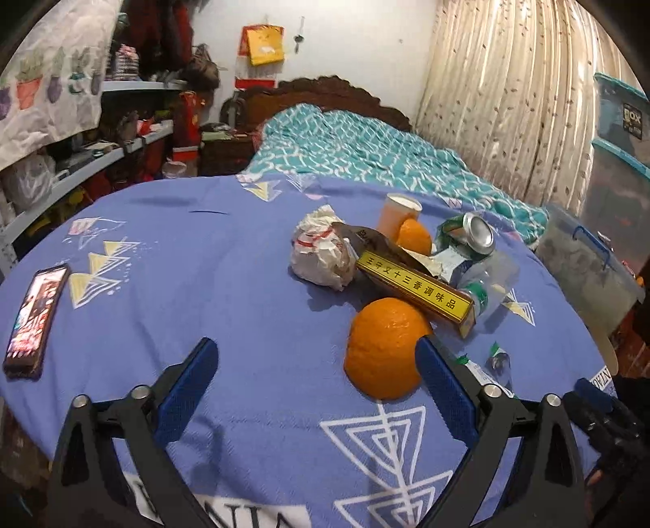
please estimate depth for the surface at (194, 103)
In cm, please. 139.4
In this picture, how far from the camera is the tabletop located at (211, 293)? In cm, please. 24.4
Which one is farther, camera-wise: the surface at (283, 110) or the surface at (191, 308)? surface at (283, 110)
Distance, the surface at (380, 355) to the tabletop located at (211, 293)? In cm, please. 17.6
